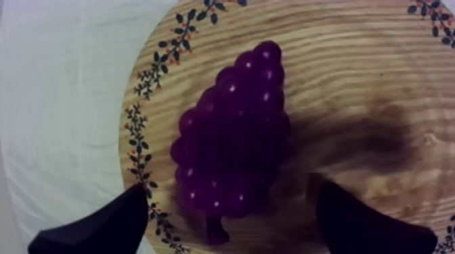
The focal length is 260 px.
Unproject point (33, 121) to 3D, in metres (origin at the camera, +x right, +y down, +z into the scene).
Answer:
(-0.245, -0.009, 0.265)

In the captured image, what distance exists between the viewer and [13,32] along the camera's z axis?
25.0 centimetres

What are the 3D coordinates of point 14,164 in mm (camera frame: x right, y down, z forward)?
(-321, 52, 296)

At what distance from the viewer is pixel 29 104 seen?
0.860ft

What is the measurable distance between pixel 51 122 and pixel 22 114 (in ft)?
0.258

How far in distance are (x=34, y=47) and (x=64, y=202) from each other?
0.643 ft

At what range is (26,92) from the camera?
26.0 cm

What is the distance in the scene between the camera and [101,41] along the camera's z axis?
20.9cm

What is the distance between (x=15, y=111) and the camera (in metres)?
0.275

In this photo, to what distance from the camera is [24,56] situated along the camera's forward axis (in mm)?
252

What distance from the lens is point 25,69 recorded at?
0.255 meters

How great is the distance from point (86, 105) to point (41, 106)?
0.286 ft

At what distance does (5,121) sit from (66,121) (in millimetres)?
151

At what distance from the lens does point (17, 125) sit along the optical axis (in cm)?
28.0

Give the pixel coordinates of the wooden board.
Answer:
[351, 81]
